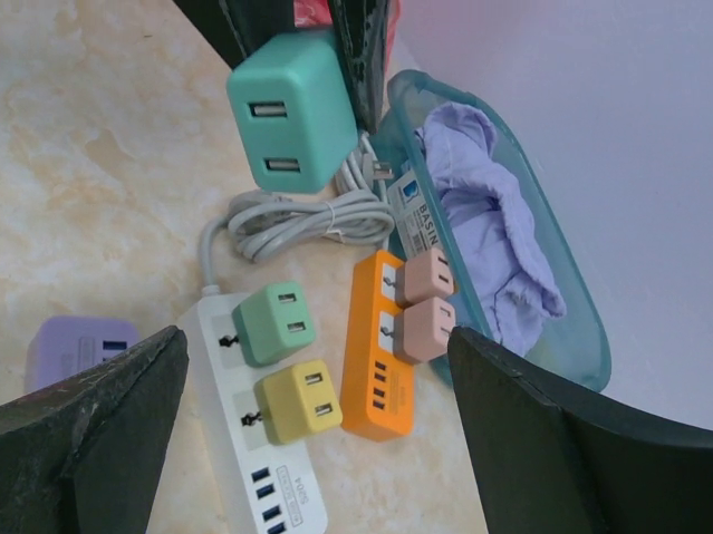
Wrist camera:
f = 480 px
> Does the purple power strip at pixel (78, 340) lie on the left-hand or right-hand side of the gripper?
Left.
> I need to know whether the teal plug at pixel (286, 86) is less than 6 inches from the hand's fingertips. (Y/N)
Y.
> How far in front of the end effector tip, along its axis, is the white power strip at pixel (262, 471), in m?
0.011 metres.
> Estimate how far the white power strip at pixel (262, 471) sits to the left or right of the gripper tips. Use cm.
Left: 3.7 centimetres.
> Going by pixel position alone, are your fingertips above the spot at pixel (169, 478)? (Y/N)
Y.
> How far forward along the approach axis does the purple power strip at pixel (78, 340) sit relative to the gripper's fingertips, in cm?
5.1 centimetres.
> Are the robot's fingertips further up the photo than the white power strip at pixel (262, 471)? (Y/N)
Y.
